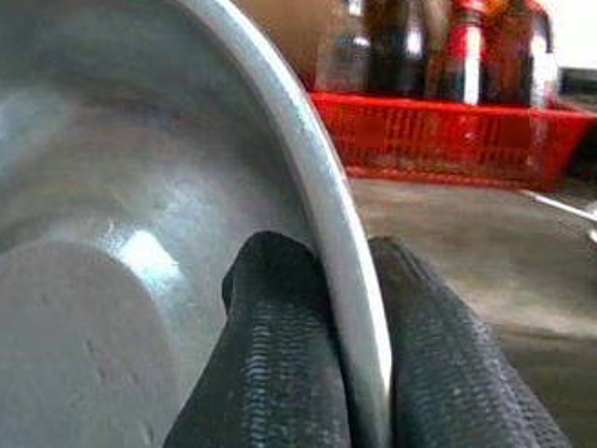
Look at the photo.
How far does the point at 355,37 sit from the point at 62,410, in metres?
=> 0.66 m
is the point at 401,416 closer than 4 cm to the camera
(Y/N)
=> N
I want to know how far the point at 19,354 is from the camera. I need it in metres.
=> 0.15 m
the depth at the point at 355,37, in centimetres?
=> 75 cm
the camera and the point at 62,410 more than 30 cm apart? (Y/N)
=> N
